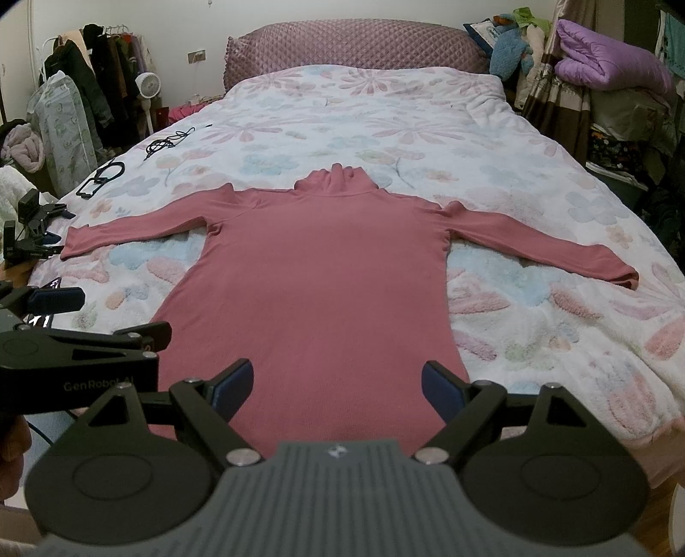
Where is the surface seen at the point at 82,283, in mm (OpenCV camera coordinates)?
(-426, -5, 407)

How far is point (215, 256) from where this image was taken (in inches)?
17.61

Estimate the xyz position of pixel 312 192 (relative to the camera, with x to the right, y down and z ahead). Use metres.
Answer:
(-0.054, -0.188, 0.622)

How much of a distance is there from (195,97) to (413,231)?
2.603 metres

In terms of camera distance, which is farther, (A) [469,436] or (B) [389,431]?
(B) [389,431]

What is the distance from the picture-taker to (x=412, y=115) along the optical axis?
3.684 feet

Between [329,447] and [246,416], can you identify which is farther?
[246,416]

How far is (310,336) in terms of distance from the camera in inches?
13.15

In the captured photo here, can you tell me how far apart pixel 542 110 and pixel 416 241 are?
5.539 ft

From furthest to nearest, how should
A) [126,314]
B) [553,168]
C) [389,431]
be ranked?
[553,168] > [126,314] > [389,431]

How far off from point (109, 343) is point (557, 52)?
214.6 centimetres

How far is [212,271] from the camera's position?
0.419 m

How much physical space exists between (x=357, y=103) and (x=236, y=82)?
1218mm

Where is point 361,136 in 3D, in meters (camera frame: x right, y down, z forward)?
(0.068, -0.463, 0.914)

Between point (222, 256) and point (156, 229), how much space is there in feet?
0.673

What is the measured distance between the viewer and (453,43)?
154.9 centimetres

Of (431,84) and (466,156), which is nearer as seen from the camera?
(466,156)

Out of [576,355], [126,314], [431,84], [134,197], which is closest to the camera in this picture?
[576,355]

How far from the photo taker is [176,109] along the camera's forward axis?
2.119 metres

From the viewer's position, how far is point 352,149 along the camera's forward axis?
2.683 feet

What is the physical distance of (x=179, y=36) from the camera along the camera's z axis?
6.186 ft

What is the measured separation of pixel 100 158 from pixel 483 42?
9.061 ft

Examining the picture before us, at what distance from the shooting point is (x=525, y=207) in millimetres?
574
